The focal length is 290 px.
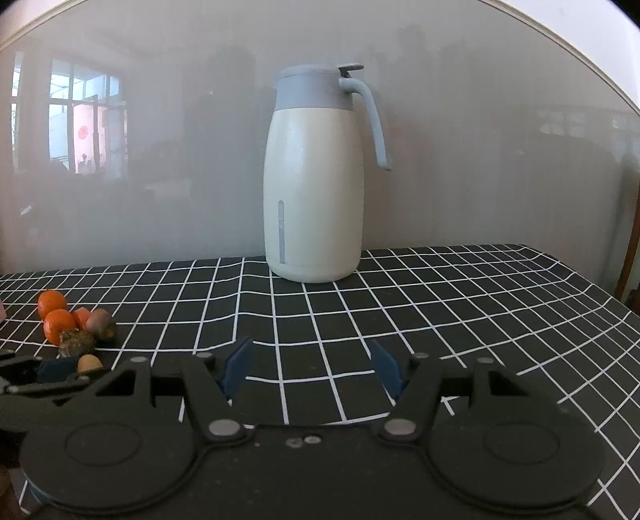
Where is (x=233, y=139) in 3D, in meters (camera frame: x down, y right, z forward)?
(-0.194, -0.120, 0.391)

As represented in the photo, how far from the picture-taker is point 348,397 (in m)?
0.199

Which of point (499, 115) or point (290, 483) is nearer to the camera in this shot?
point (290, 483)

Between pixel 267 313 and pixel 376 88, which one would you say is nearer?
pixel 267 313

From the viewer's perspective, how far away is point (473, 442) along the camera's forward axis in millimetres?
47

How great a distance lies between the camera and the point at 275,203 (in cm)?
33.7

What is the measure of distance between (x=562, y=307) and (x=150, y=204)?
0.616 meters

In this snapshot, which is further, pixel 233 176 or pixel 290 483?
pixel 233 176

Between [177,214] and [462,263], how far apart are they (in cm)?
45.2

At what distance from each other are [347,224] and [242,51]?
1.000 feet

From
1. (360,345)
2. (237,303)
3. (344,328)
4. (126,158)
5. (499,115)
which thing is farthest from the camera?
(499,115)

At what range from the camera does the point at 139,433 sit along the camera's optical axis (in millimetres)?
48

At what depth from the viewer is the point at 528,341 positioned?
243 millimetres

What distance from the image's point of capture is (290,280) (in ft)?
1.204

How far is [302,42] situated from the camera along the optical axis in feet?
1.129

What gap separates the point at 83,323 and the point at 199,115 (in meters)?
0.320

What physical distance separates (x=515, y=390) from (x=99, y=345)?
31.9 centimetres

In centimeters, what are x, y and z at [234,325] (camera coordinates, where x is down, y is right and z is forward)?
(5.0, -7.7, 27.4)

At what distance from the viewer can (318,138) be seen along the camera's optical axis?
0.299m

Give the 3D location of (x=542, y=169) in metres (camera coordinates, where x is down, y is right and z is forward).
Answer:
(-0.226, 0.496, 0.480)

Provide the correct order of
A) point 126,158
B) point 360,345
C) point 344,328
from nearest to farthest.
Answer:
1. point 360,345
2. point 344,328
3. point 126,158

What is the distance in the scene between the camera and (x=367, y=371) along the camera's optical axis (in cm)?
22.5

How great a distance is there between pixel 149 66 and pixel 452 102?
495 millimetres
